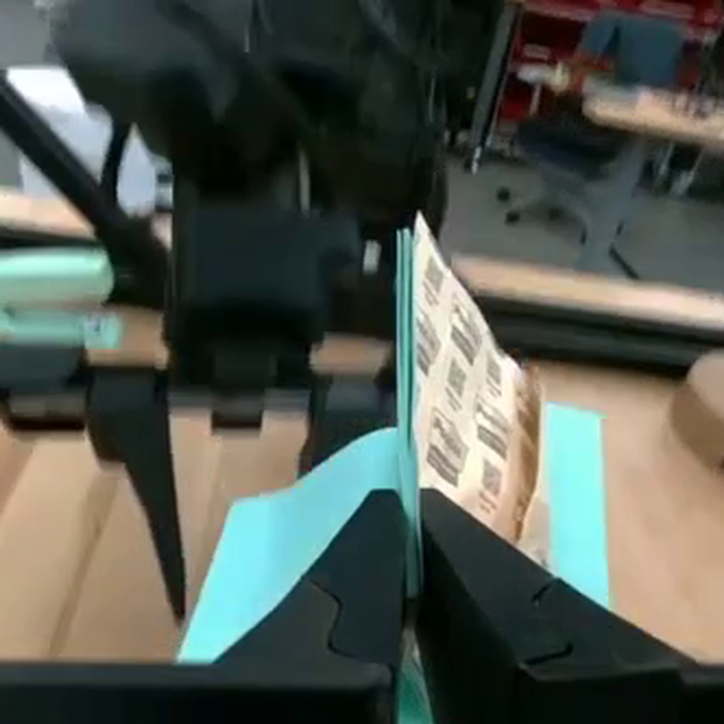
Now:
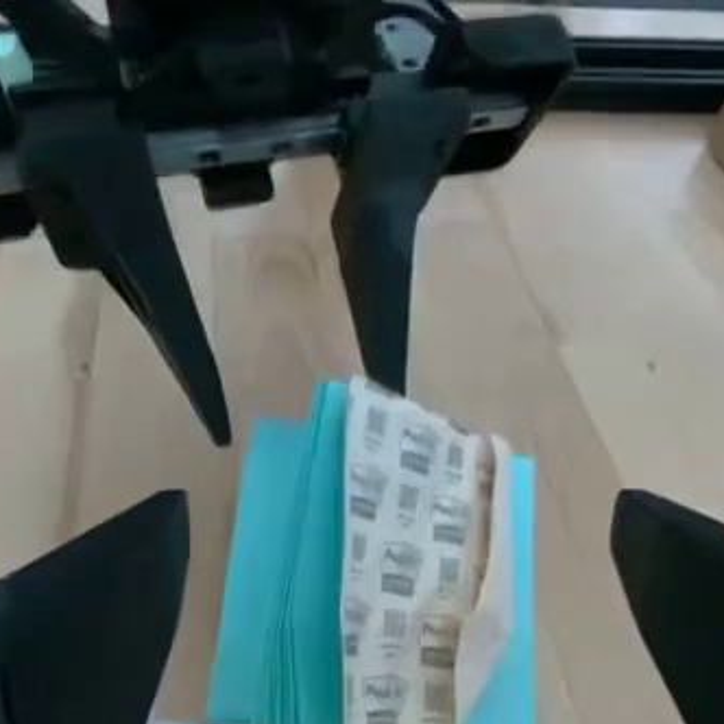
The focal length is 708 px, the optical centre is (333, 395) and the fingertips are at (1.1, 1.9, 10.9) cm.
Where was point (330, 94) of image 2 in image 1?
[308, 379]
